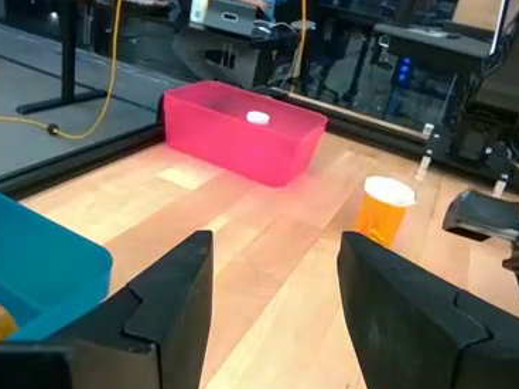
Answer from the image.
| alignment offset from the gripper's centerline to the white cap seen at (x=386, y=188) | 13cm to the right, then 10cm down |
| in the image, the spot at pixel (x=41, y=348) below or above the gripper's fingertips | below |
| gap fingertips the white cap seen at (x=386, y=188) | 34cm |
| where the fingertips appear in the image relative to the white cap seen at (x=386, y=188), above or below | below |
